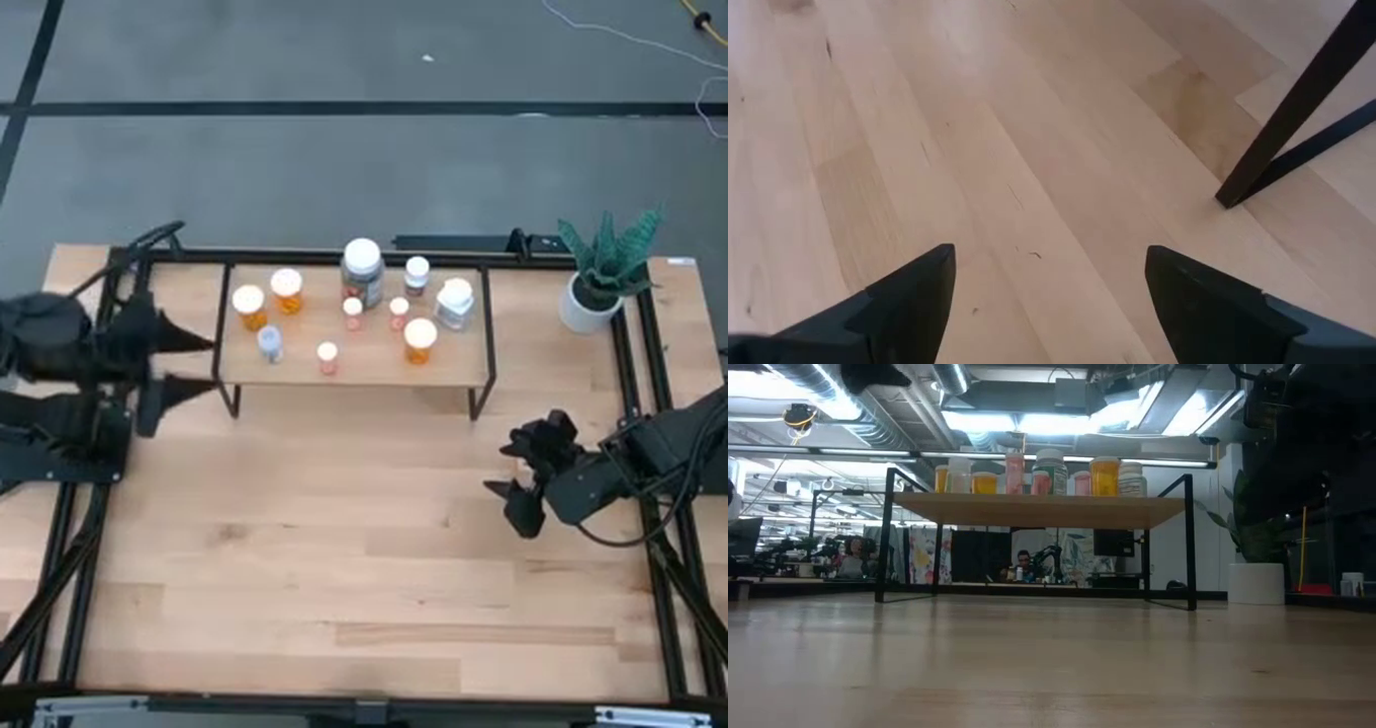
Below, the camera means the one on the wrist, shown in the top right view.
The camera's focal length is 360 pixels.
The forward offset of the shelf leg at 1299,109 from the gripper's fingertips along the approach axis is 3.7 centimeters.
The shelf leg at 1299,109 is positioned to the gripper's right.
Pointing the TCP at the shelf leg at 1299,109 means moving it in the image up.
